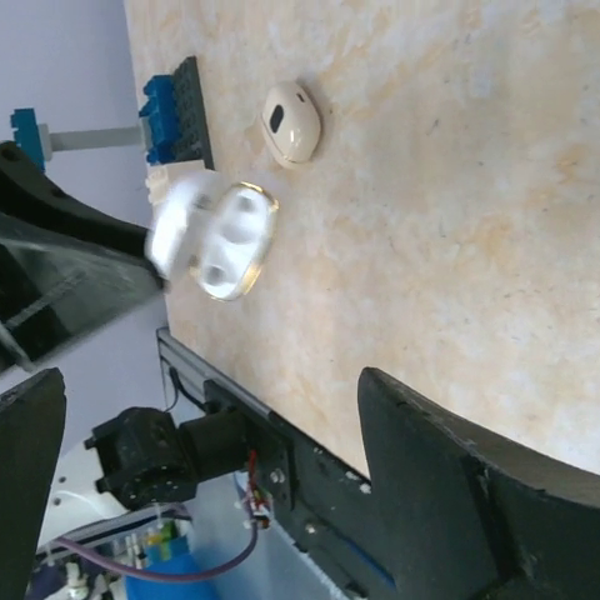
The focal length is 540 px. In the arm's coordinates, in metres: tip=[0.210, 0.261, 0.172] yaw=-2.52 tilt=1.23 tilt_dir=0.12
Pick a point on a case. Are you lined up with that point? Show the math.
Case: pixel (238, 244)
Going straight down, the gripper lands at: (599, 298)
Offset right in the image ≈ -0.064 m
Offset up in the image ≈ 0.017 m
Image right, in the arm's axes = (cos(yaw), sin(yaw)) = (cos(-2.52), sin(-2.52)) = (-0.813, -0.582)
Image up, in the arm's axes = (-sin(yaw), cos(yaw)) = (0.582, -0.813)
Move = offset right * image right + offset up * image up = -0.064 * (-0.813, -0.582) + 0.017 * (0.582, -0.813) = (0.062, 0.023) m
Goal = tip + move = (0.210, 0.261) + (0.062, 0.023) = (0.272, 0.284) m
Length of the move = sqrt(0.062^2 + 0.023^2) = 0.066 m
Lined up (within 0.02 m)? 0.066 >= 0.02, so no
